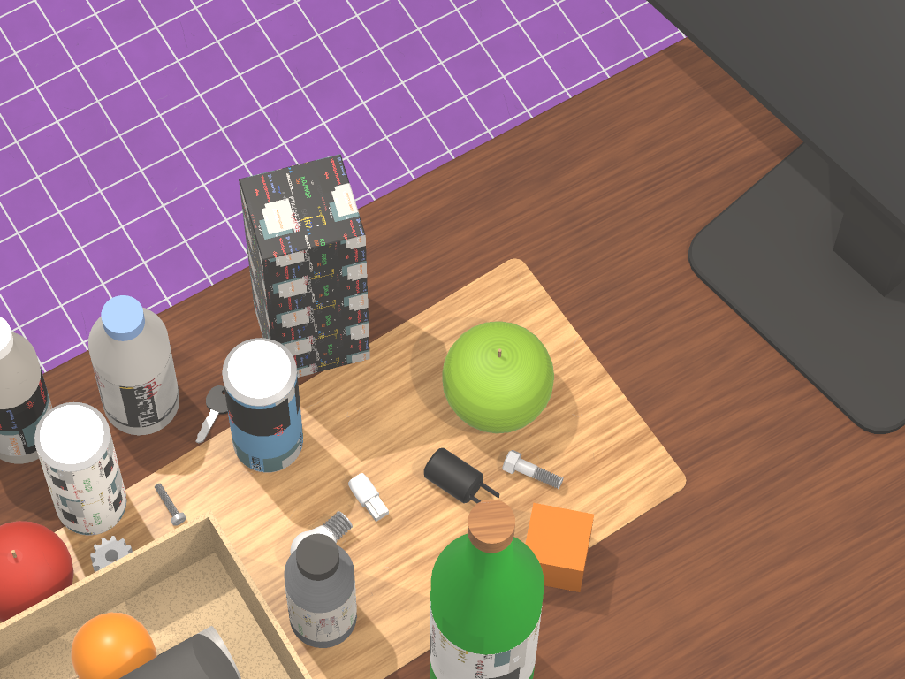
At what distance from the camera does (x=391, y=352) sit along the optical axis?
84.98 inches

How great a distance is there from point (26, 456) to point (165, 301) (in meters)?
1.080

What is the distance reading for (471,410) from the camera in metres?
2.080

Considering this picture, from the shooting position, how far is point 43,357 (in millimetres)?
3148

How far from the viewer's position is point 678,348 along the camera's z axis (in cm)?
216.4

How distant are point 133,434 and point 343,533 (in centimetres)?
18.2

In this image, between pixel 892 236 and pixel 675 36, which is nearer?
pixel 892 236

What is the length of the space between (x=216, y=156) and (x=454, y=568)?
4.850 feet

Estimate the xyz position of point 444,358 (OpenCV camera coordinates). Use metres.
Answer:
(-0.006, 0.015, 2.157)

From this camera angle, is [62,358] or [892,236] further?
[62,358]

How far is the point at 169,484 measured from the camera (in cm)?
211.1

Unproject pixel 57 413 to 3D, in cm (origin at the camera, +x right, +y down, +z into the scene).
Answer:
(-27.8, 5.2, 198.8)

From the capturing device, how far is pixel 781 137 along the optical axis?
7.357ft

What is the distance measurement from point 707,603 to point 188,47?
144.1 cm

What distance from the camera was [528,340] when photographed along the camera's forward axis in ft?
6.848

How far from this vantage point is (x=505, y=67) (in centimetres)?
331.2

